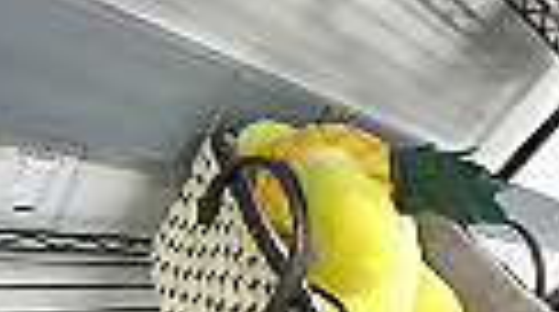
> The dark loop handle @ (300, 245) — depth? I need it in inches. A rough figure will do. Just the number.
10
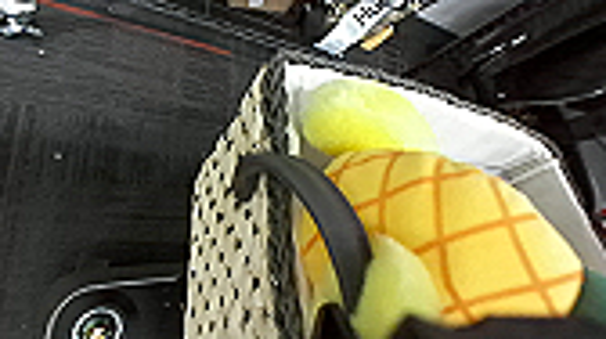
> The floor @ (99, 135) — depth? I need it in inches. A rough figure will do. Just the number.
28
